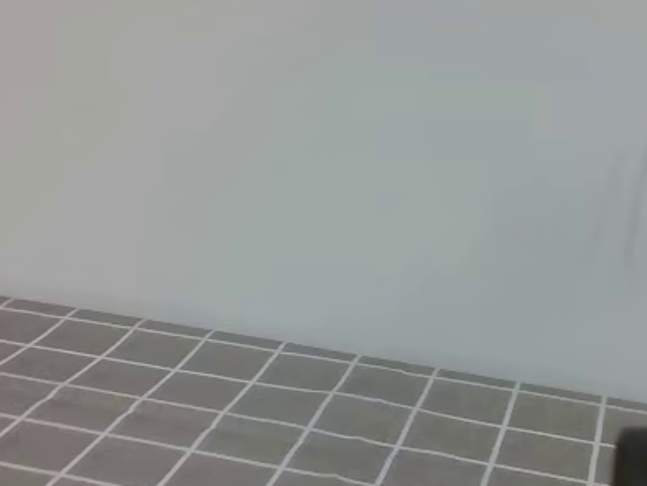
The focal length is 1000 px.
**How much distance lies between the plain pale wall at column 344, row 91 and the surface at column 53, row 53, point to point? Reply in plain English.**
The straight-line distance between the plain pale wall at column 344, row 91 and the surface at column 53, row 53 is 17.8 cm.

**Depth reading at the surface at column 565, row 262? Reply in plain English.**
From where the picture was taken, the surface at column 565, row 262 is about 53.7 cm away.

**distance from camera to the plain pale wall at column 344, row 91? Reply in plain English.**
From the look of it, the plain pale wall at column 344, row 91 is 54.3 cm from the camera.

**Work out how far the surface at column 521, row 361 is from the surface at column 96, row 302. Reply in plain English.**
The direct distance between the surface at column 521, row 361 and the surface at column 96, row 302 works out to 27.4 cm.

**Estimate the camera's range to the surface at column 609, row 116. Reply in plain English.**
Looking through the camera, the surface at column 609, row 116 is about 50.2 cm away.

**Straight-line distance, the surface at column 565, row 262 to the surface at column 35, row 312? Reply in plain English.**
The segment joining the surface at column 565, row 262 and the surface at column 35, row 312 has a length of 33.5 cm.

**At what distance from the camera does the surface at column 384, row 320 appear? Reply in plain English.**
The distance between the camera and the surface at column 384, row 320 comes out to 58.7 cm.

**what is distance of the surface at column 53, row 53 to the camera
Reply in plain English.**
The distance between the lens and the surface at column 53, row 53 is 59.6 cm.

